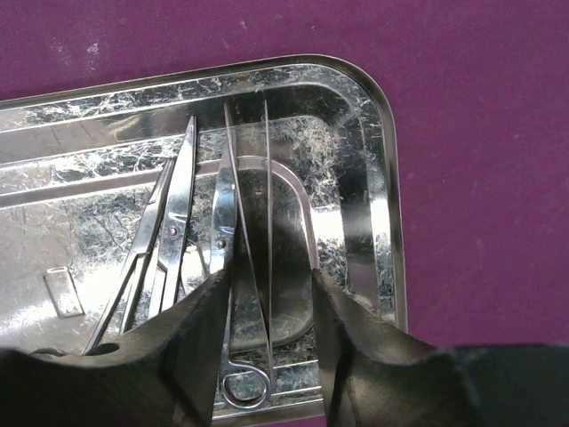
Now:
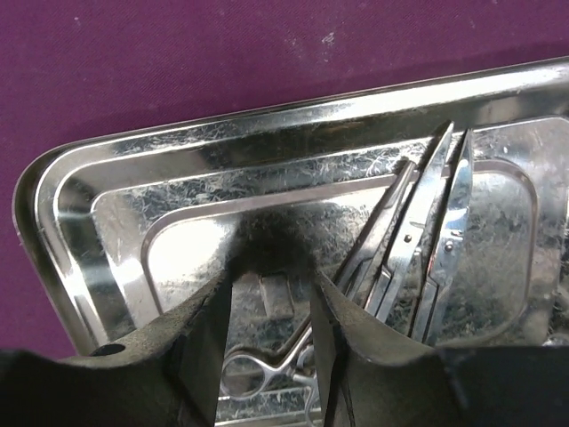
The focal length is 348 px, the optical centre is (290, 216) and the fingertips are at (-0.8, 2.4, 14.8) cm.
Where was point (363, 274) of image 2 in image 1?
[140, 268]
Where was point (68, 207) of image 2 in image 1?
out of view
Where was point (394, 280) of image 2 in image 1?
[169, 273]
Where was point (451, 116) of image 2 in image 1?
[206, 115]
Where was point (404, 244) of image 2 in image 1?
[172, 237]
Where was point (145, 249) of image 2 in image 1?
out of view
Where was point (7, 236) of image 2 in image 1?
out of view
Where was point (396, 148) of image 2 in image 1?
[157, 145]
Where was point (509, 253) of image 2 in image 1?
[288, 250]
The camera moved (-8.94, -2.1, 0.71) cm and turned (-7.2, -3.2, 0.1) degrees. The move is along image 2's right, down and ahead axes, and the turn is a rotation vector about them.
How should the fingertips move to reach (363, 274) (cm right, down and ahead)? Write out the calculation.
Same point in image 1: (140, 268)
Lens distortion: small
Corrected for the turn = (140, 268) rotated by (7.2, 3.2, -0.1) degrees = (164, 223)
Shift in x = 164 - 363 = -199 px
Pixels from centre = 164 - 290 = -126 px
Depth = (focal length * move right - pixels from centre * move ahead) / shift = (348 * (-8.94) - (-126) * 0.71) / (-199) = (-3111.12 - (-89.46)) / (-199) = -3021.66 / (-199) = 15.2 cm
Right of the camera = (x - centre x) * depth / focal length = (363 - 290) * 15.2 / 348 = 3.2 cm
Down from the camera = (y - centre y) * depth / focal length = (274 - 216) * 15.2 / 348 = 2.5 cm
From the fingertips = (right, down, depth) - fingertips = (3.2, 2.5, 15.2) - (-0.8, 2.4, 14.8) = (4.0, 0.1, 0.4) cm
Would closing now pinch that exact spot? maybe
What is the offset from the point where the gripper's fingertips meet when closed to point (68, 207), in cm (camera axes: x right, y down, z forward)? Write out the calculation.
Same point in image 1: out of view, so can't triangulate
Depth by eye: about 14.3 cm
Right of the camera = (x - centre x) * depth / focal length = (68 - 290) * 14.3 / 348 = -9.1 cm
Down from the camera = (y - centre y) * depth / focal length = (207 - 216) * 14.3 / 348 = -0.4 cm
From the fingertips = (right, down, depth) - fingertips = (-9.1, -0.4, 14.3) - (-0.8, 2.4, 14.8) = (-8.3, -2.8, -0.5) cm
Would closing now pinch that exact spot? no
